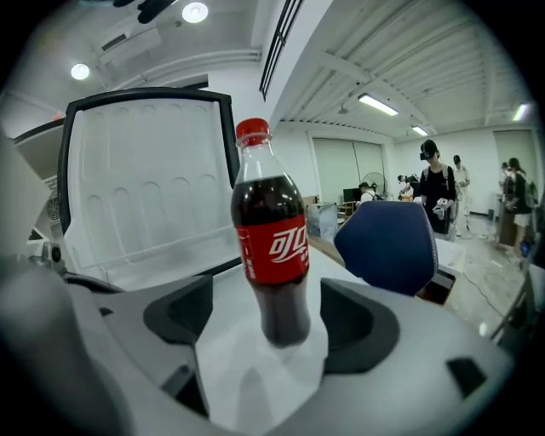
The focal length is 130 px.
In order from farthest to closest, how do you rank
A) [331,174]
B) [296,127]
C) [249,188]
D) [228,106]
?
[331,174], [296,127], [228,106], [249,188]

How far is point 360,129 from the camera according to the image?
3.072m

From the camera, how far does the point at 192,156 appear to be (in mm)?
238

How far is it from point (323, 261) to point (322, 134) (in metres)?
3.769

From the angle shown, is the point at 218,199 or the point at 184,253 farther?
the point at 218,199

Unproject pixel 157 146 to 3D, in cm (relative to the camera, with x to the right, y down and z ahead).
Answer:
(-22.1, -14.0, 19.2)

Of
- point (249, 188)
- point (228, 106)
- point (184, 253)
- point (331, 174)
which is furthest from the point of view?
point (331, 174)

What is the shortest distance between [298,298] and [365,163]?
4.910 meters

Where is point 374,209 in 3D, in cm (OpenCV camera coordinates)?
(45.5, -2.8, 45.5)

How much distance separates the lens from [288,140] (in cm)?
281.5

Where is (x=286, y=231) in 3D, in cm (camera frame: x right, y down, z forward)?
(1.3, 1.0, 8.4)

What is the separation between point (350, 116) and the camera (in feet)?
7.831

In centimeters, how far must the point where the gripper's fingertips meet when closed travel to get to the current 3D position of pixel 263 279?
1.2

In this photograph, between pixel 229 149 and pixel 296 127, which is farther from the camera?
pixel 296 127

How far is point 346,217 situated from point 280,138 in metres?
2.483

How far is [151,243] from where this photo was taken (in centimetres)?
19.6

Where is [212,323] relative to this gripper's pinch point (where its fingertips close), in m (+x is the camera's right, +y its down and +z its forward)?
(-0.078, 0.112, 0.050)

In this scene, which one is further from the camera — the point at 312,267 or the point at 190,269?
the point at 312,267

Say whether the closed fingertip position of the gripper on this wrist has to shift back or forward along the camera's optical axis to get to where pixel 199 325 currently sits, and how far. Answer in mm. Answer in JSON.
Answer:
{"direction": "back", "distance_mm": 48}

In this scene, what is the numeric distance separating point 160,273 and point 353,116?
4141mm

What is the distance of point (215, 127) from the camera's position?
261mm

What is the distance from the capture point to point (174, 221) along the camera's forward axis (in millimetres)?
224

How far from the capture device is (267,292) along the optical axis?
9.7 cm

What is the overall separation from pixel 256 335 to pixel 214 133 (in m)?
0.392

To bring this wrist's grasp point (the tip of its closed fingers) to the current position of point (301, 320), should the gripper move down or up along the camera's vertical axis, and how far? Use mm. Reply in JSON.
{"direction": "down", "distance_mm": 55}

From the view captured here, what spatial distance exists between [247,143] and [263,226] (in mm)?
67

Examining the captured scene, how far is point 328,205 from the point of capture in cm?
275.9
